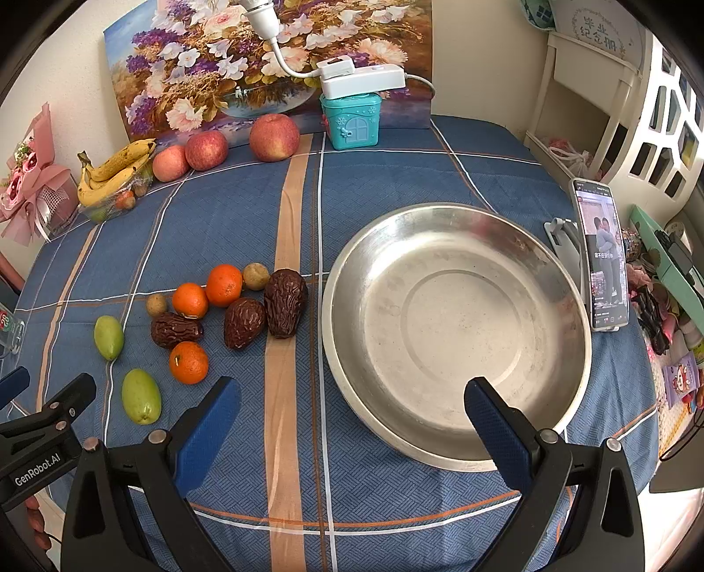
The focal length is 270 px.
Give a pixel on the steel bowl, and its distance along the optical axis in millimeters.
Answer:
[352, 247], 214 millimeters

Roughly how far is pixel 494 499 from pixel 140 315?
0.37 metres

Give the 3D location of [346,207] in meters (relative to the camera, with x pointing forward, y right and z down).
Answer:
(0.277, -0.005, -0.102)

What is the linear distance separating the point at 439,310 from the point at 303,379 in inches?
4.83

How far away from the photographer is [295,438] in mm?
172

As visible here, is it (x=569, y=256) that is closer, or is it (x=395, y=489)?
(x=395, y=489)

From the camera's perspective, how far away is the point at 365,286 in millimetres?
223

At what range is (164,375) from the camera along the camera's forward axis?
19.8 centimetres

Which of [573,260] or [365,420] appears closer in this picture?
[365,420]

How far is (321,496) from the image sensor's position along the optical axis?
0.15 m

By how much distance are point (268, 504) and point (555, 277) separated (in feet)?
1.00

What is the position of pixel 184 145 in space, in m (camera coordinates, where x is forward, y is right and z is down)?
(0.367, -0.307, -0.289)

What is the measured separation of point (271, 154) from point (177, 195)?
0.16m

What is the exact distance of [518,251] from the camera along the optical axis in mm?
225

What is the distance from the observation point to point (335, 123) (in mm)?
314

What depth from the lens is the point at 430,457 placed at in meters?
0.13

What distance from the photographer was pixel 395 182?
0.965 feet

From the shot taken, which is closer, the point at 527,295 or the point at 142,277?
the point at 527,295
